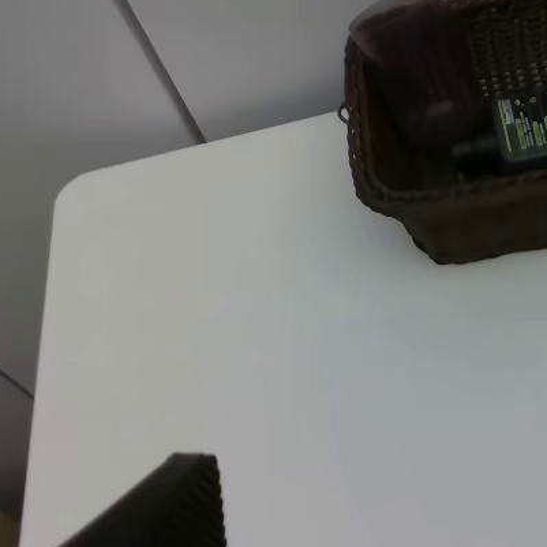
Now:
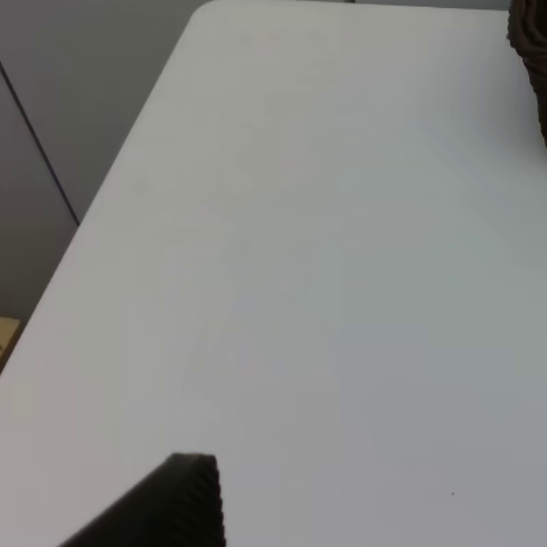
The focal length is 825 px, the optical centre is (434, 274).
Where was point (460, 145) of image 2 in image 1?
[347, 269]
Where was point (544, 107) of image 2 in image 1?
[409, 229]
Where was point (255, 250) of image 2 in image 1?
[198, 441]
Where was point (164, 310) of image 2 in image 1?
hidden
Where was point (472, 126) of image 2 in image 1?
[352, 245]
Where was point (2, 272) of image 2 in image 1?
out of view
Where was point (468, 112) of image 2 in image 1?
[344, 231]
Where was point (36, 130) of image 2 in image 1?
out of view
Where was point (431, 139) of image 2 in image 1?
[320, 272]
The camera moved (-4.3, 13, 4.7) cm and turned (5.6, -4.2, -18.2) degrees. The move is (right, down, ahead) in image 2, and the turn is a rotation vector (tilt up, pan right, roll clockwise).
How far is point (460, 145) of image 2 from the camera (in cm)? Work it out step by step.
Same point in image 1: (347, 269)
Lens distortion: small
With the camera's turn undone = (347, 269) rotated by (-5.6, 4.2, 18.2) degrees = (400, 331)
Disparity in y = 331 - 145 = 186 px
Pixels from centre = 331 - 274 = 57 px
Depth = (focal length * move down - pixels from centre * move ahead) / disparity = (825 * 13 - 57 * 4.7) / 186 = (10725 - 267.9) / 186 = 10457.1 / 186 = 56.2 cm
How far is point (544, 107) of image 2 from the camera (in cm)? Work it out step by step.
Same point in image 1: (409, 229)
Lens distortion: small
With the camera's turn undone = (409, 229) rotated by (-5.6, 4.2, 18.2) degrees = (471, 312)
Disparity in y = 312 - 107 = 205 px
Pixels from centre = 312 - 274 = 38 px
Depth = (focal length * move down - pixels from centre * move ahead) / disparity = (825 * 13 - 38 * 4.7) / 205 = (10725 - 178.6) / 205 = 10546.4 / 205 = 51.4 cm
